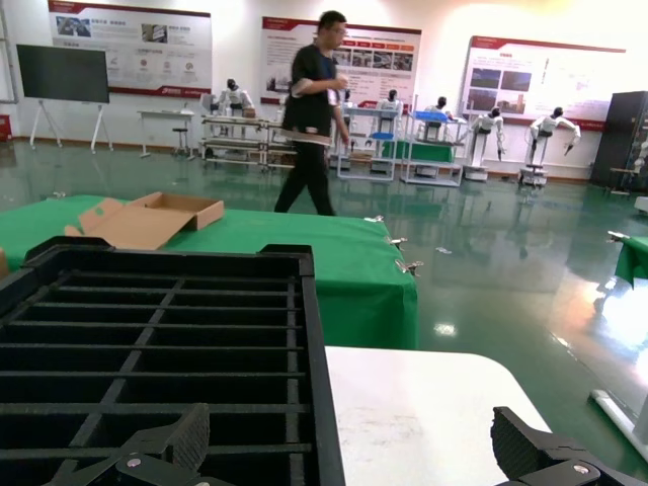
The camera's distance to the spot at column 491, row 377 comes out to 54 cm.
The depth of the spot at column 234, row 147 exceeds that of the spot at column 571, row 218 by 132 cm.
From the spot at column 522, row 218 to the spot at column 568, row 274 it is 176 cm.
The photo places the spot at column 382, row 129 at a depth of 618 cm.
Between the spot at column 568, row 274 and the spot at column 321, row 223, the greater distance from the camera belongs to the spot at column 568, row 274.
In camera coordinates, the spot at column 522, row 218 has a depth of 474 cm.
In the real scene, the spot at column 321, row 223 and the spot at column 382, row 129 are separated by 520 cm, point to point.
